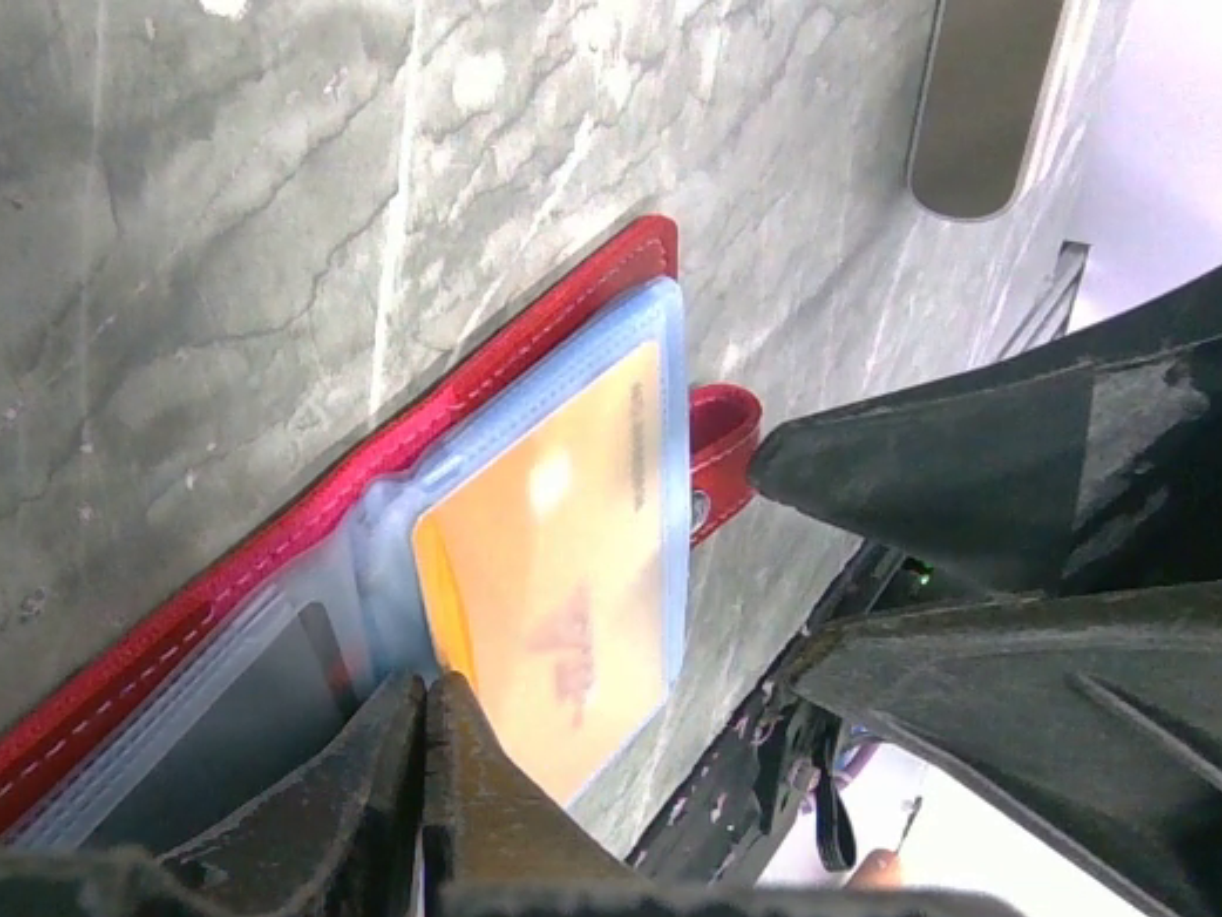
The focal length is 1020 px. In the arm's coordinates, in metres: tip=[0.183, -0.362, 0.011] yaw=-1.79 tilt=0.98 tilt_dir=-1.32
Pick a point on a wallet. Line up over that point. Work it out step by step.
Wallet: pixel (479, 552)
Spot straight below the gripper: (391, 672)
Gap right in the picture ≈ 0.005 m
Gap up in the picture ≈ 0.022 m
Picture right, in the arm's axes = (cos(yaw), sin(yaw)) = (cos(-1.79), sin(-1.79)) = (-0.217, -0.976)
Picture up, in the arm's axes = (-sin(yaw), cos(yaw)) = (0.976, -0.217)
Move = gap right × picture right + gap up × picture up = 0.005 × (-0.217, -0.976) + 0.022 × (0.976, -0.217) = (0.020, -0.010) m
Target = tip + move = (0.183, -0.362) + (0.020, -0.010) = (0.203, -0.372) m
Length of the move = √(0.020² + (-0.010)²) = 0.022 m
Lined up before moving (within 0.02 m)? 0.022 ≥ 0.02, so no
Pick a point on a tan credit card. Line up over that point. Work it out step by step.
Tan credit card: pixel (540, 538)
Spot straight below the gripper: (391, 672)
Gap right in the picture ≈ 0.019 m
Gap up in the picture ≈ 0.019 m
Picture right, in the arm's axes = (cos(yaw), sin(yaw)) = (cos(-1.79), sin(-1.79)) = (-0.217, -0.976)
Picture up, in the arm's axes = (-sin(yaw), cos(yaw)) = (0.976, -0.217)
Move = gap right × picture right + gap up × picture up = 0.019 × (-0.217, -0.976) + 0.019 × (0.976, -0.217) = (0.014, -0.023) m
Target = tip + move = (0.183, -0.362) + (0.014, -0.023) = (0.197, -0.385) m
Length of the move = √(0.014² + (-0.023)²) = 0.027 m
Lined up before moving (within 0.02 m)? 0.027 ≥ 0.02, so no
